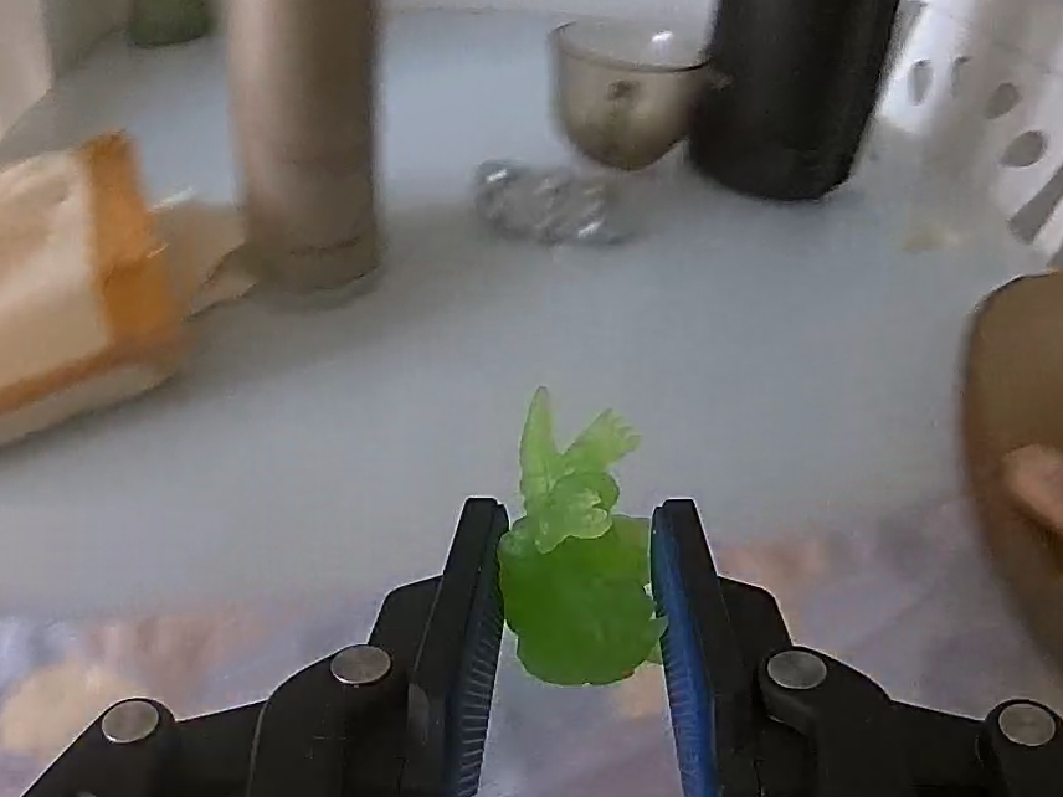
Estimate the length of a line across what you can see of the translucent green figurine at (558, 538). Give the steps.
Physical span ≈ 2.3 cm
Opposite edges: (500, 544), (649, 530)
Span in the image = √((649 - 500)² + (544 - 530)²) = 150 px
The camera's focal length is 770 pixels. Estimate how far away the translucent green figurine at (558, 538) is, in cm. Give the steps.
Depth = focal length · physical span / span in the image = 770 · 2.3 / 150 = 11.8 cm
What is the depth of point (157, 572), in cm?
22.0
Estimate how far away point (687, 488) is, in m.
0.284
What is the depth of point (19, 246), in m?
0.238
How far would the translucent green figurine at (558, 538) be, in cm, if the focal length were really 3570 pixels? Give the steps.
Depth = focal length · physical span / span in the image = 3570 · 2.3 / 150 = 54.7 cm
